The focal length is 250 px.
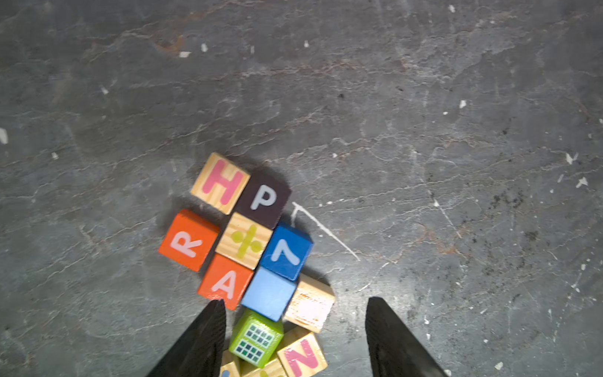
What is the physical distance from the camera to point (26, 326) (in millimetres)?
176

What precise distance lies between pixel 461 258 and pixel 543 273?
82mm

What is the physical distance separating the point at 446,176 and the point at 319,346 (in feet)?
0.542

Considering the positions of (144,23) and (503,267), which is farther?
(503,267)

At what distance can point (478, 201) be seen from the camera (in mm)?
212

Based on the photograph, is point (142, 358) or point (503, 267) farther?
point (503, 267)

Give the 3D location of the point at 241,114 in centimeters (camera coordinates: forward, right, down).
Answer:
(17.7, -4.4, -5.0)

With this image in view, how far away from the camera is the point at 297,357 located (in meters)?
0.190

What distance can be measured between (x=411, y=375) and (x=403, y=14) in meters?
0.211

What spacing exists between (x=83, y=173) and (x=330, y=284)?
195 millimetres

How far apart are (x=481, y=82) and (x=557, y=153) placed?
0.307 ft

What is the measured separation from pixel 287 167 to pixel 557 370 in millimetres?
307

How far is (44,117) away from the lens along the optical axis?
0.527 feet

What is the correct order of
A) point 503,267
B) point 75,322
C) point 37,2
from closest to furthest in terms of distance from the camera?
point 37,2 → point 75,322 → point 503,267

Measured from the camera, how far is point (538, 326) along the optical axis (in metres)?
0.236

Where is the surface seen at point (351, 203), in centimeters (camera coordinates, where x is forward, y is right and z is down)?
(19.7, 3.9, 1.0)

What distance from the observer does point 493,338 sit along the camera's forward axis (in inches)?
9.07

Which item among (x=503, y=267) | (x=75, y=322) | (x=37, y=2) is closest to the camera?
(x=37, y=2)

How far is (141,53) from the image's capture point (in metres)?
0.163

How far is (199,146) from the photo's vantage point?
17.6 centimetres

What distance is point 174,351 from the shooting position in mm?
69

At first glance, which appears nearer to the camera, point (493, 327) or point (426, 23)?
point (426, 23)

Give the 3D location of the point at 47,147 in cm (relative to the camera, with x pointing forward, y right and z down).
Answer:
(16.3, -17.2, -2.6)
